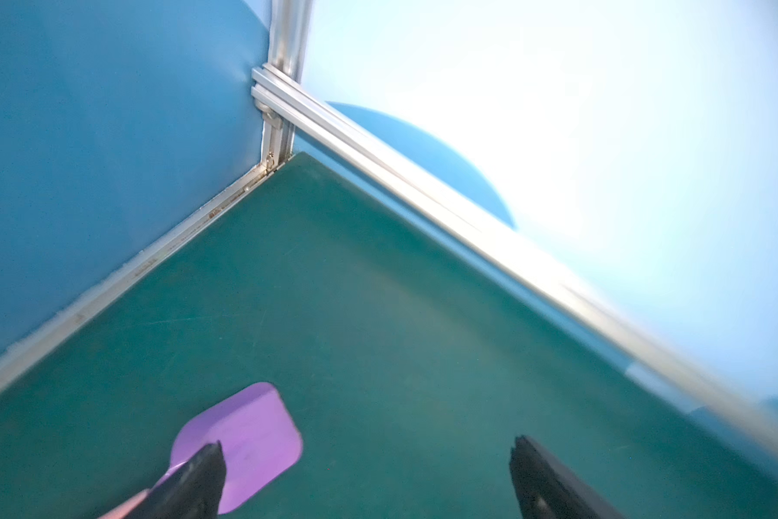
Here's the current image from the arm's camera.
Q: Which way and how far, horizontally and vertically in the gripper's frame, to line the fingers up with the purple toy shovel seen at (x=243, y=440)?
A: It's 9.2 centimeters to the left and 11.4 centimeters down.
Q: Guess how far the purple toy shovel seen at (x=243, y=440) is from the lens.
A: Approximately 22.8 centimeters.
